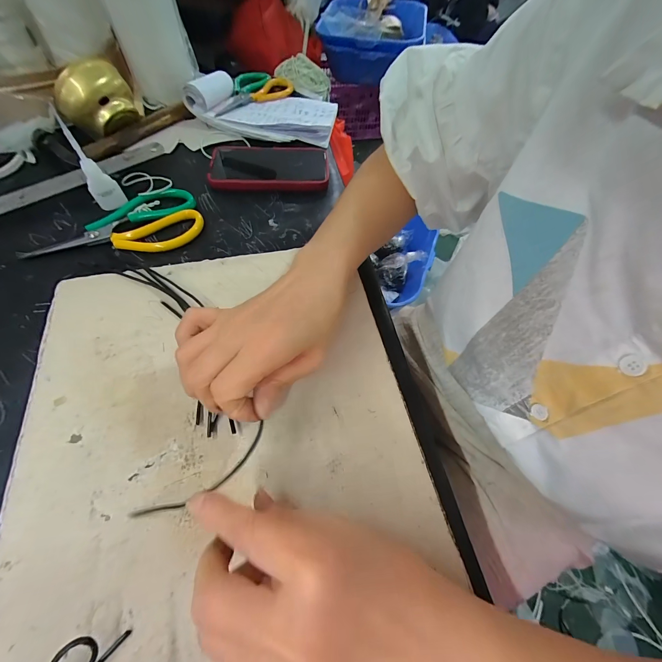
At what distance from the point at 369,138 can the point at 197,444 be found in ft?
7.734

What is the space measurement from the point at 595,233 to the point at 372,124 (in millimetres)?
2279

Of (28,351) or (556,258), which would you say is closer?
(556,258)

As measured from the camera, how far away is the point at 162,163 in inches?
16.53

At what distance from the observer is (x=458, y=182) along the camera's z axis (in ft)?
0.865

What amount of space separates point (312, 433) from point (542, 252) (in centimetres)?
21.3

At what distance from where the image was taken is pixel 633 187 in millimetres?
155

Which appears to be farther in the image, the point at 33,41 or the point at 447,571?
the point at 33,41

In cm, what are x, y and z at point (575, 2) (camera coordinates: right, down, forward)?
(13.2, -17.7, 16.0)

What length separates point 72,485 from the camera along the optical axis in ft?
0.695

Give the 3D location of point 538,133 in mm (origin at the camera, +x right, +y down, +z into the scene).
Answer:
(128, -122, 184)

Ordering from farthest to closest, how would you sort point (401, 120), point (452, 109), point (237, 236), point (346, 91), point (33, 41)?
point (346, 91) > point (33, 41) > point (237, 236) > point (401, 120) > point (452, 109)

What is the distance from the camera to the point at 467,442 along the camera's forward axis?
343mm

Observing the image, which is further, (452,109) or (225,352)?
(452,109)

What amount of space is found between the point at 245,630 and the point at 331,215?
0.274 metres

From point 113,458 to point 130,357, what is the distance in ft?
0.271

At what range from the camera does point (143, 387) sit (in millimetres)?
248

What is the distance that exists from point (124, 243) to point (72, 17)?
0.351 m

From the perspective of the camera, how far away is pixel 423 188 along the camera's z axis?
26.8cm

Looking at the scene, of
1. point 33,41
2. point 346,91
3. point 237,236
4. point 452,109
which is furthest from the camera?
point 346,91

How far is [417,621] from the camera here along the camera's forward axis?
0.433ft

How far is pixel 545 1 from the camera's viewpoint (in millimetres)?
179

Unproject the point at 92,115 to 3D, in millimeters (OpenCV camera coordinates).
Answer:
(-332, -300, 413)
